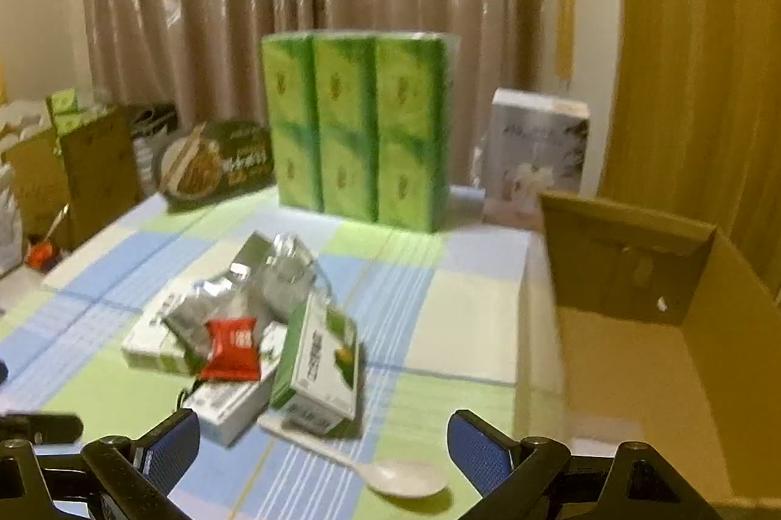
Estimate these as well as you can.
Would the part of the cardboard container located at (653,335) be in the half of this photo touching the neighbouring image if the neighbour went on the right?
Yes.

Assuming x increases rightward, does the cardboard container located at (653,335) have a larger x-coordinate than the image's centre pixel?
Yes.

